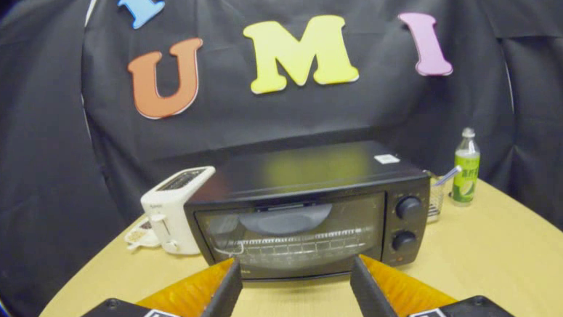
Looking at point 325,213 and point 217,80, what sits nearer the lens is point 325,213.
The estimated depth of point 136,307 from the camera is 6cm.
Of the two, point 406,118 and point 282,306, the one nearest the camera is point 282,306.
Between point 167,131 and point 276,257, the greater distance from the camera belongs to point 167,131.
The 3D distance between point 276,257 and point 325,213 comes to 10cm.
